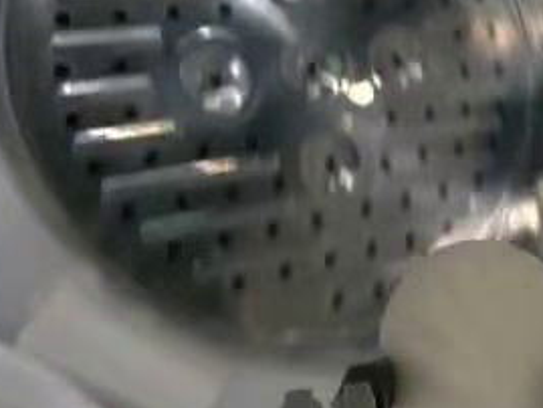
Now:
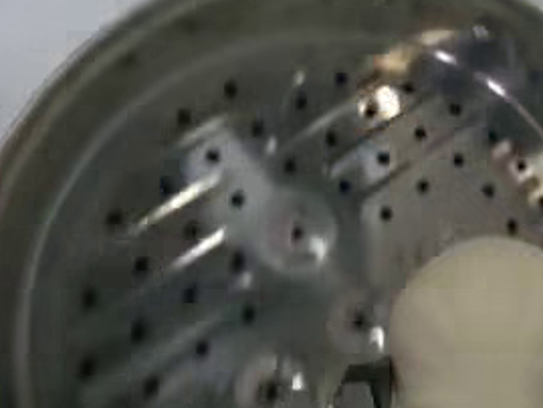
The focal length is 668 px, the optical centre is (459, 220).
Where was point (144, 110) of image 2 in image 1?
out of view
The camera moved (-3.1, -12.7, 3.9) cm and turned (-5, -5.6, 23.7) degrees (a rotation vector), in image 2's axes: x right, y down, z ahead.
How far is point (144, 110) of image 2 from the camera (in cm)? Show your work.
Match in image 1: out of view, so can't triangulate
Depth by eye: about 29.6 cm
